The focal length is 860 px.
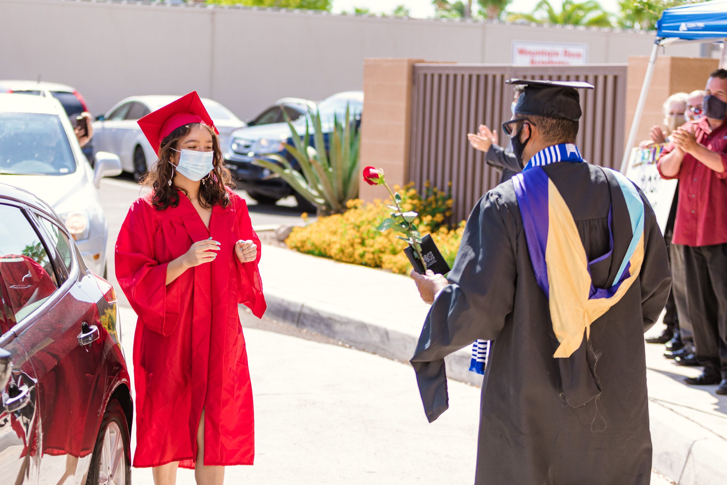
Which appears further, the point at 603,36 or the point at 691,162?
the point at 603,36

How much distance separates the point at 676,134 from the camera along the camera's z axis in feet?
16.4

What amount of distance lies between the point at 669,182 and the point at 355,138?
625 cm

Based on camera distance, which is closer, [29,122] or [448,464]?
[448,464]

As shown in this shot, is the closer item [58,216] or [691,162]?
[58,216]

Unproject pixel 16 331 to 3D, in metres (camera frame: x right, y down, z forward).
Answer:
(-1.07, 0.27, 2.65)

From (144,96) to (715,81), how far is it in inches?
699

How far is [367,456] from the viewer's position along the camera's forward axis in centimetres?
469

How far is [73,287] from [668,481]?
313cm

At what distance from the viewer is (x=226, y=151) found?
15609 millimetres

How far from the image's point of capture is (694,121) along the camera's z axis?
5.54 meters

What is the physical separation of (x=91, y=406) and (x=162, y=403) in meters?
0.45

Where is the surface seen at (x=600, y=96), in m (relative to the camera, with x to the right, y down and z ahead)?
(2.48, -1.52, 8.93)

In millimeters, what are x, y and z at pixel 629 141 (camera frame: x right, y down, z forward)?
(2039, -778, 6566)

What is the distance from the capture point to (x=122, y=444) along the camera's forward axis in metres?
3.49

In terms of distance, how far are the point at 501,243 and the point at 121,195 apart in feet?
45.6

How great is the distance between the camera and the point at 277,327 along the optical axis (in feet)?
25.0

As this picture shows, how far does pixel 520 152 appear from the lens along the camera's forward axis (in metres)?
2.86

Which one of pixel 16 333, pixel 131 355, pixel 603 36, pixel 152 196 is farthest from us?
pixel 603 36

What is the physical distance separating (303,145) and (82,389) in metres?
8.83

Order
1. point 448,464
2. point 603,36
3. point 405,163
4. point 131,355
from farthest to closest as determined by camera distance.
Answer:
point 603,36 > point 405,163 > point 131,355 > point 448,464

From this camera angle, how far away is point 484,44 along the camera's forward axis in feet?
91.2

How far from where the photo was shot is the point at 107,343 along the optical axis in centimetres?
338
